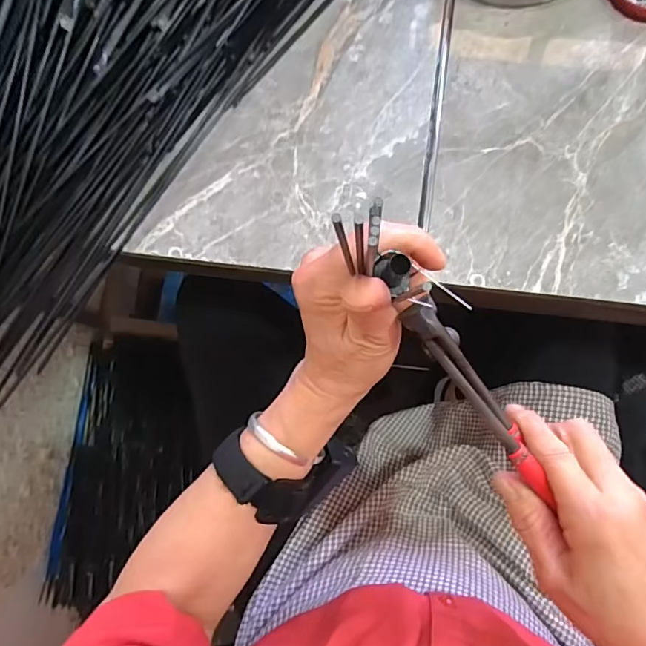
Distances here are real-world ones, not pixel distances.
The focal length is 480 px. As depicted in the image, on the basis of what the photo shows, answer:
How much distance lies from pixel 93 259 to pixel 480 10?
0.38m

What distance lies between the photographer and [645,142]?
14.71 inches

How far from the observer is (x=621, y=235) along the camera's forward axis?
1.178ft

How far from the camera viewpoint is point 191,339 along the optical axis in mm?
559

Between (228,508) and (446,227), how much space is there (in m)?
0.26

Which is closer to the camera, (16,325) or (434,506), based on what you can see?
(16,325)

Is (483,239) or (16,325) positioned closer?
(483,239)

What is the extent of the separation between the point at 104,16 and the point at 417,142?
9.73 inches

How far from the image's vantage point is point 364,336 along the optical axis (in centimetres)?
24.5

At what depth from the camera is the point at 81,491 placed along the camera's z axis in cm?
99.3

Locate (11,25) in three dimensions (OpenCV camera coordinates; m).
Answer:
(-0.214, -0.205, 0.409)

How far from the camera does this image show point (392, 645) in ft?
0.86

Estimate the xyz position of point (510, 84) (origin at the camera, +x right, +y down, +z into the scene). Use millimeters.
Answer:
(157, -194, 404)

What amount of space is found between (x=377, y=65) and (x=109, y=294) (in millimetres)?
861

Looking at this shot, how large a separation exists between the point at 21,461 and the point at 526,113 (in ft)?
3.23

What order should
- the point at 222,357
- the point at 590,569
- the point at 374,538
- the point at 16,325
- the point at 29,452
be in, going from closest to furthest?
1. the point at 590,569
2. the point at 16,325
3. the point at 374,538
4. the point at 222,357
5. the point at 29,452

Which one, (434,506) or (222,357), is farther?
(222,357)

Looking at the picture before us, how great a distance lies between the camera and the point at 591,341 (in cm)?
47.3

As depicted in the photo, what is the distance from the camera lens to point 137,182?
0.43 m

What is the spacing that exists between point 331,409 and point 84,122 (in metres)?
0.30

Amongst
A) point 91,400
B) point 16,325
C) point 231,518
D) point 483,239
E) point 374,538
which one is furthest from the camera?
point 91,400

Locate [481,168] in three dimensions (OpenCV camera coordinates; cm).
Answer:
(13.1, -12.3, 39.2)

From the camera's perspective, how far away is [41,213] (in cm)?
41.7
